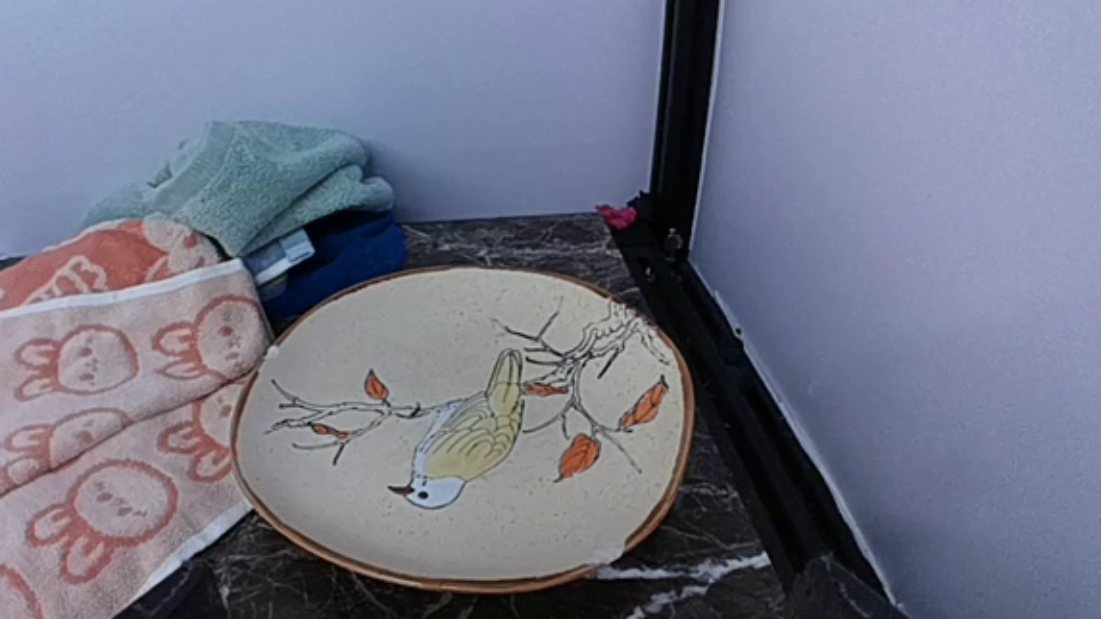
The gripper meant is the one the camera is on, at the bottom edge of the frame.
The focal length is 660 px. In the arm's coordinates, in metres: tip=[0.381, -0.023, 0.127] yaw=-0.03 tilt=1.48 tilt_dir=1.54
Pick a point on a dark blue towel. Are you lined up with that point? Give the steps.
Dark blue towel: pixel (341, 250)
Where the gripper would land if lowered straight down: below the picture
Error right in the picture ≈ -0.095 m
Error up in the picture ≈ 0.268 m
Picture right, in the arm's axes = (cos(yaw), sin(yaw)) = (cos(-0.03), sin(-0.03)) = (1.000, -0.030)
Picture up, in the arm's axes = (-sin(yaw), cos(yaw)) = (0.030, 1.000)
Move = error right × picture right + error up × picture up = -0.095 × (1.000, -0.030) + 0.268 × (0.030, 1.000) = (-0.087, 0.271) m
New position = tip + move = (0.381, -0.023) + (-0.087, 0.271) = (0.294, 0.248) m
Distance to move = √((-0.087)² + 0.271²) = 0.285 m
Lined up (within 0.02 m)? 0.285 ≥ 0.02, so no
